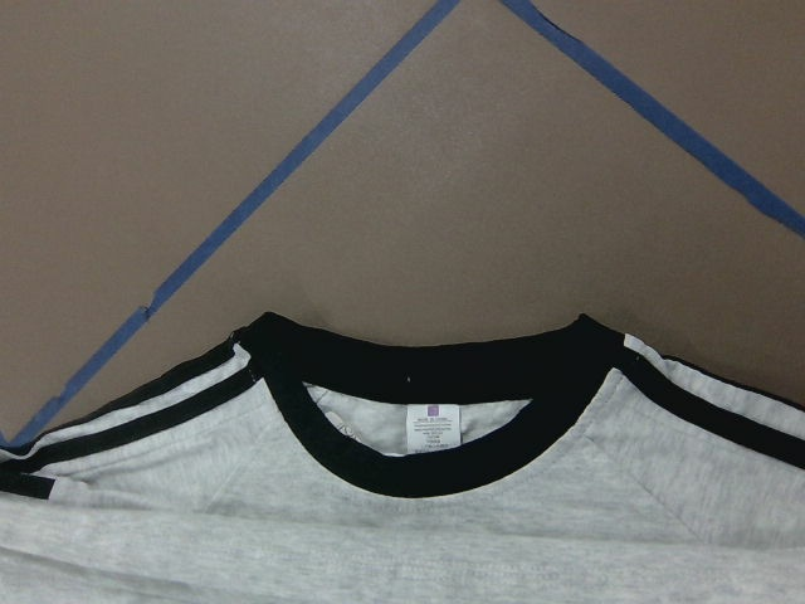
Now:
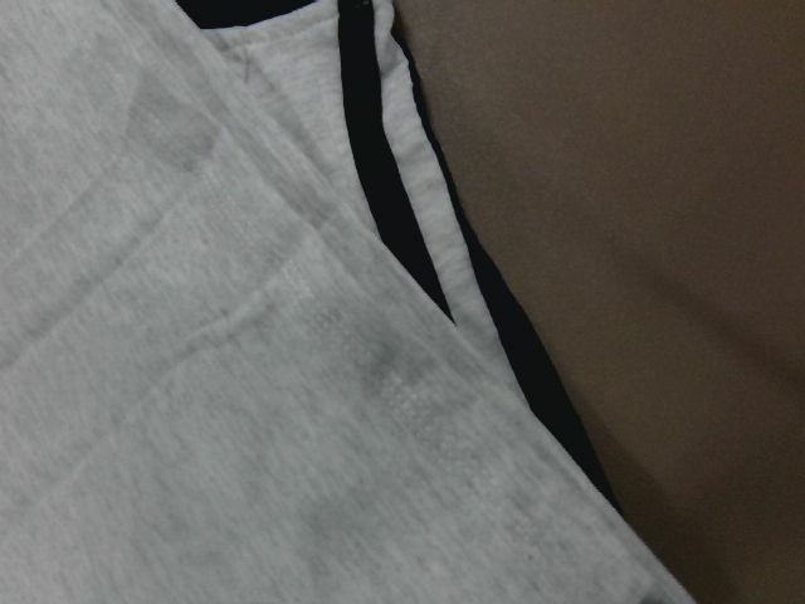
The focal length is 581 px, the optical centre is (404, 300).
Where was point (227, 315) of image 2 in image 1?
out of view
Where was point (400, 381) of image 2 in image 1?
out of view
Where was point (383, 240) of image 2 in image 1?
out of view
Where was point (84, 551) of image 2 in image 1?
out of view
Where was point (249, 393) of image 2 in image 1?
out of view
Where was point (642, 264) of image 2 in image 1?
out of view
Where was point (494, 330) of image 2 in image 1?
out of view
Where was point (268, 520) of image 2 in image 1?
out of view
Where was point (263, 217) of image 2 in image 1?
out of view
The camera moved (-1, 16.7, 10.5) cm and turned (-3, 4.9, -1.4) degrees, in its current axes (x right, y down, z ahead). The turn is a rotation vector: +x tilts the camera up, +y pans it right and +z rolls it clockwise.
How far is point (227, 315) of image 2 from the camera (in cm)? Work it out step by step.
Same point in image 1: out of view, so can't triangulate
Estimated depth ≈ 17.1 cm
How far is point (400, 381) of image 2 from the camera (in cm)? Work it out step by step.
Same point in image 1: out of view, so can't triangulate
Estimated depth ≈ 15.8 cm
